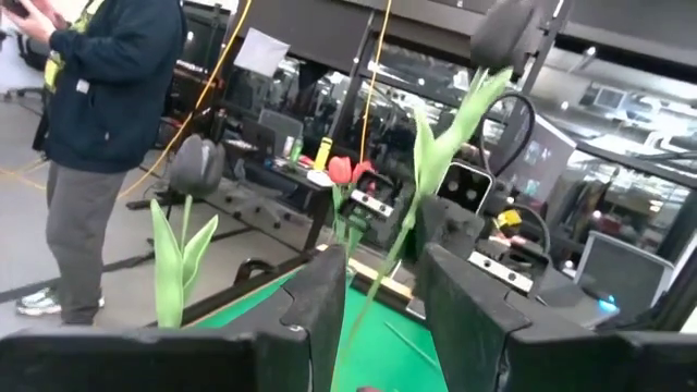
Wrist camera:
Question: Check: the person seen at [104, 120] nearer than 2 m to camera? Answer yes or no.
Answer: yes

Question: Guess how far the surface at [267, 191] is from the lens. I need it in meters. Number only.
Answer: 3.52

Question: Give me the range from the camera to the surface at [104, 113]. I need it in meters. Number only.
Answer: 1.08

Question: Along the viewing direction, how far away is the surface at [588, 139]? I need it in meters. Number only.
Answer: 3.34

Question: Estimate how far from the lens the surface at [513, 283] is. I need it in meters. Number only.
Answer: 0.27

